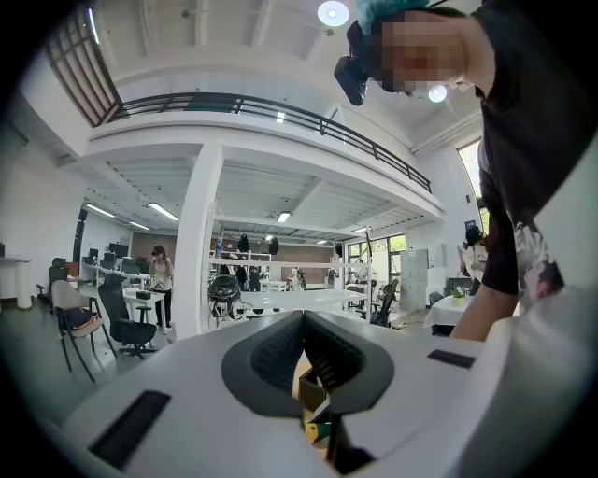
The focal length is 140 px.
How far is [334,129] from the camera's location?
6.995ft

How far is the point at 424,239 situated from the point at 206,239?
17.437 ft

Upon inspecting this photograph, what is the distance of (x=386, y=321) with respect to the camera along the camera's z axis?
74.70 inches

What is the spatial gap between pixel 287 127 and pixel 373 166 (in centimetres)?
139.2

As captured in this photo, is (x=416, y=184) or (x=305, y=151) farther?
(x=416, y=184)

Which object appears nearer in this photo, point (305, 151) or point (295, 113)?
point (305, 151)

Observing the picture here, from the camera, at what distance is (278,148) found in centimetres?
148.2

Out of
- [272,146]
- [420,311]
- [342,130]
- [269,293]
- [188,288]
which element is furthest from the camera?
[420,311]

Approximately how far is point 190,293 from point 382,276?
6.09 metres

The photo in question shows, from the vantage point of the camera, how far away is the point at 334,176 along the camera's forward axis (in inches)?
73.77

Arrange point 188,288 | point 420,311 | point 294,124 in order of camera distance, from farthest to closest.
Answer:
point 420,311 > point 294,124 > point 188,288

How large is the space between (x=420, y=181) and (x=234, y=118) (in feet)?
15.55

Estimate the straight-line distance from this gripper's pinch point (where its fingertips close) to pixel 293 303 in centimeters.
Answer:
145.5

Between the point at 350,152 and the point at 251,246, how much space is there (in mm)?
5500

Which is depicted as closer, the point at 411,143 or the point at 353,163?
the point at 353,163

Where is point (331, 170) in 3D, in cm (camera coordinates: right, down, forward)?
(40.3, -92.7, 173.6)

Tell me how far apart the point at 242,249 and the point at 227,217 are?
0.64 meters

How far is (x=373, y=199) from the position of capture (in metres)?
2.98

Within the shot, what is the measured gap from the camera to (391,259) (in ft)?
16.52

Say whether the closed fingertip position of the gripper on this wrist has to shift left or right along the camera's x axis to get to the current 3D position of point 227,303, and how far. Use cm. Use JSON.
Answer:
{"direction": "left", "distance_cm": 70.0}

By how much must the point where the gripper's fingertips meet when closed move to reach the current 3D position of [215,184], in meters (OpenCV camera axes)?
(-0.927, -0.659, 1.225)

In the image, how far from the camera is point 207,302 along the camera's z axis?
113.8 cm

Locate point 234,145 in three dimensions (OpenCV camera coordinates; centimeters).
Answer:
(-72.3, -105.2, 130.6)

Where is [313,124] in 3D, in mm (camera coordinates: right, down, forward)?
(224, -2035, 2071)

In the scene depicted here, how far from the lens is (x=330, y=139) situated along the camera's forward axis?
1667mm

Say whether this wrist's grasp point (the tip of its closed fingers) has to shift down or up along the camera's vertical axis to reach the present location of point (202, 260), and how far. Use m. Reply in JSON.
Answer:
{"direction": "down", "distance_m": 0.140}

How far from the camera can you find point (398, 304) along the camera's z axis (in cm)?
406.3
